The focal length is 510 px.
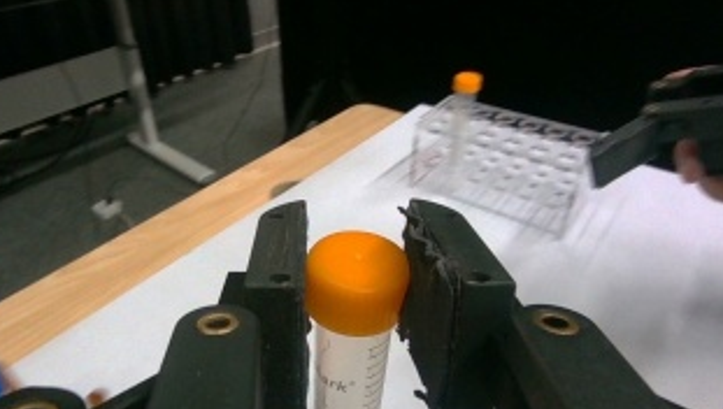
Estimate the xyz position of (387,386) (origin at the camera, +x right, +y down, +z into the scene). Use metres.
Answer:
(0.016, 0.120, 0.328)

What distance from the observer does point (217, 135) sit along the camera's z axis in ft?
6.512

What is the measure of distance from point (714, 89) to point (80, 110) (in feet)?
7.440

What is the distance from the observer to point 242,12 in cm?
258.5

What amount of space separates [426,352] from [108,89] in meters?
1.872

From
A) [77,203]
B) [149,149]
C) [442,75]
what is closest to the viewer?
[442,75]

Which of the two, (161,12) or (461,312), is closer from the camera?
(461,312)

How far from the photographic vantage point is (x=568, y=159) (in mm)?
456

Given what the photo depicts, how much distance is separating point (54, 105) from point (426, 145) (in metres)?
1.516

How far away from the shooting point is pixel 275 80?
2.490 m

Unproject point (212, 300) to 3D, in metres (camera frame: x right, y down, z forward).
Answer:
(-0.117, 0.076, 0.385)

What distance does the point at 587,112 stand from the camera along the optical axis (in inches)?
41.06

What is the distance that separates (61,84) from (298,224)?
178.0cm

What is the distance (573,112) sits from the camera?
3.489 feet

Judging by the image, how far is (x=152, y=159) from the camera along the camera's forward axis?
1.816 metres

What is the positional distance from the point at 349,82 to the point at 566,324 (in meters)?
1.558

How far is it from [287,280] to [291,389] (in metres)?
0.018

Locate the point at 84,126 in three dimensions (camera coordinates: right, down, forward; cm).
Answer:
(-114.8, -32.5, 200.0)

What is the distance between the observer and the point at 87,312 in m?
0.394

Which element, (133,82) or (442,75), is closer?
(442,75)

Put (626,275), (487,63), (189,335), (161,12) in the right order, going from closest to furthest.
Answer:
(189,335), (626,275), (487,63), (161,12)

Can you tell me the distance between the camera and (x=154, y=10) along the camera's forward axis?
217.4cm

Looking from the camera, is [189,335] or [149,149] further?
[149,149]
